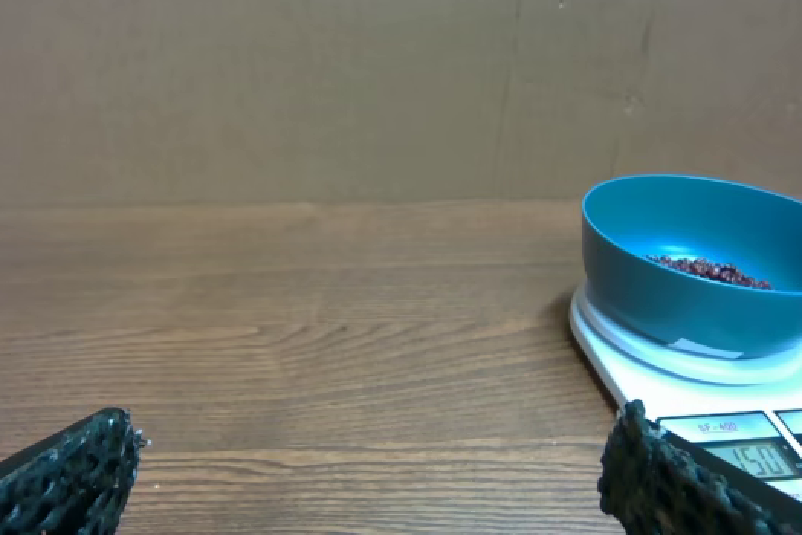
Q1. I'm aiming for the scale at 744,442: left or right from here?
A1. Right

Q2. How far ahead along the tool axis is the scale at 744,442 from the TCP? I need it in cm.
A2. 13.2 centimetres

